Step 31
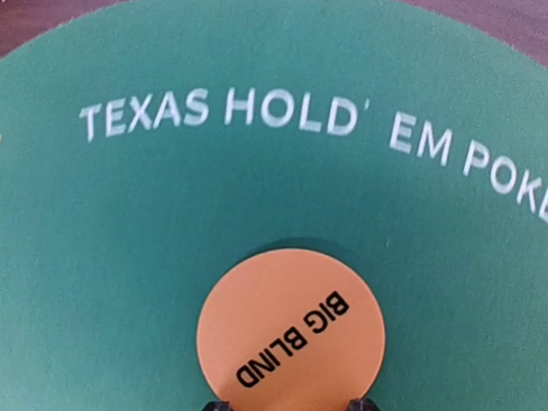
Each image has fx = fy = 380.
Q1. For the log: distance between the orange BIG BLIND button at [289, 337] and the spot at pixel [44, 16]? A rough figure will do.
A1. Close to 15 cm.

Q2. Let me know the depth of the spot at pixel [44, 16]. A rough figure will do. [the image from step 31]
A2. 12 cm, roughly.

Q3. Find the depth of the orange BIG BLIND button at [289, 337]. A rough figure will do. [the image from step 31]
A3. The depth is 9 cm.

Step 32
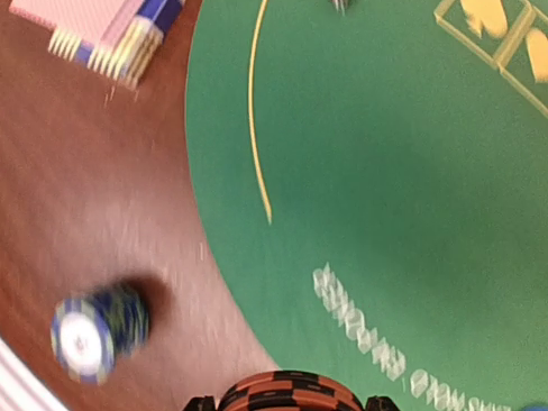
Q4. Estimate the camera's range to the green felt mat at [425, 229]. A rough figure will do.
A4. The green felt mat at [425, 229] sits about 18 cm away.

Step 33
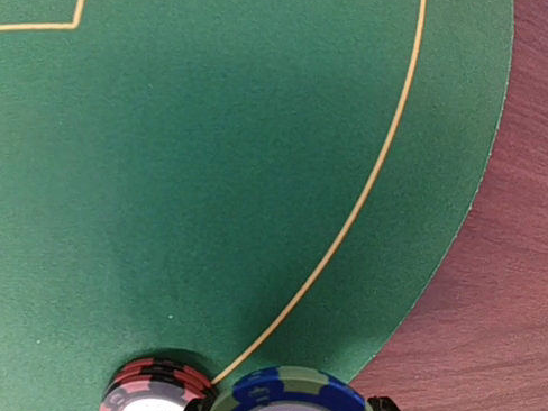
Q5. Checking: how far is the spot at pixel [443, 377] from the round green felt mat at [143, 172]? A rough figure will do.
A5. 13 cm

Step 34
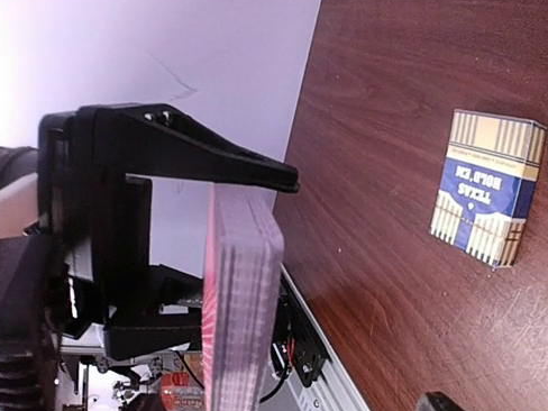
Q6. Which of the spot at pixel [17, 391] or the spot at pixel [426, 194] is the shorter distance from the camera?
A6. The spot at pixel [17, 391].

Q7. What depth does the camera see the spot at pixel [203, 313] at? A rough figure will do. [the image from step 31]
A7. It's 10 cm away.

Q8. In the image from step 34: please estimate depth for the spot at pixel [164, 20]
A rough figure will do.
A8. Estimated at 48 cm.

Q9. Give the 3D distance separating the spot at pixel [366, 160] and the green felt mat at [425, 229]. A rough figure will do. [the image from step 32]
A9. Around 5 cm, point to point.

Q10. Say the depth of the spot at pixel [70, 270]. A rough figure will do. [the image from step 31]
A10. 10 cm, roughly.

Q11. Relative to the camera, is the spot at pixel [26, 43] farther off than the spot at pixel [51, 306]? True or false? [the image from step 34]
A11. true

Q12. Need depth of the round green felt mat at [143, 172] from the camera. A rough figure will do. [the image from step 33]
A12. 10 cm, roughly.

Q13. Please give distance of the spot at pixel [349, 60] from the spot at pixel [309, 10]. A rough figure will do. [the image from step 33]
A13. Around 2 cm.

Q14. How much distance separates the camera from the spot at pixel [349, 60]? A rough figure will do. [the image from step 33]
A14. 10 cm or so.

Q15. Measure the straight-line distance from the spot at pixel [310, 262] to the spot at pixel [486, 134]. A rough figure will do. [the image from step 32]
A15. 12 cm

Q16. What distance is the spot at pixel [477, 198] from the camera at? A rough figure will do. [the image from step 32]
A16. About 18 cm.

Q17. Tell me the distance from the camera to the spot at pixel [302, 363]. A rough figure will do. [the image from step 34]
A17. The depth is 45 cm.

